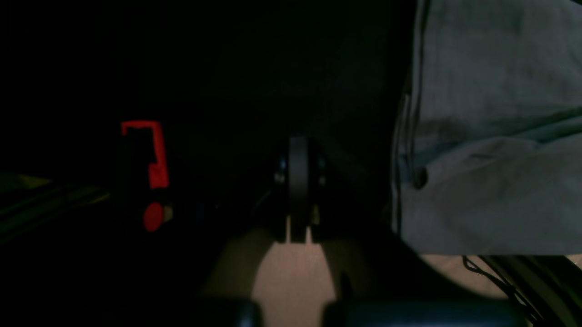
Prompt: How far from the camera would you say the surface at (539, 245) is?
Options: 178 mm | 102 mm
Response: 178 mm

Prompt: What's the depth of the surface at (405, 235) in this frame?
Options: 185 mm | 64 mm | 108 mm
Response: 185 mm

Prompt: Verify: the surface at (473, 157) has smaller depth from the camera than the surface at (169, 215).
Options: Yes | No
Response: Yes

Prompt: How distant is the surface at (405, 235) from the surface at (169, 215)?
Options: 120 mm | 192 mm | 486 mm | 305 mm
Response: 192 mm

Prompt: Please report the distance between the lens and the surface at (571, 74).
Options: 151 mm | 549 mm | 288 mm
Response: 151 mm

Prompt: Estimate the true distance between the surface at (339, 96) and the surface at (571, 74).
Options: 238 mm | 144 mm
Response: 144 mm

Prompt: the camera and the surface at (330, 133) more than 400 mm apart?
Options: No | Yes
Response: No

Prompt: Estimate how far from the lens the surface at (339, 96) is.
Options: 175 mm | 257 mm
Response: 175 mm

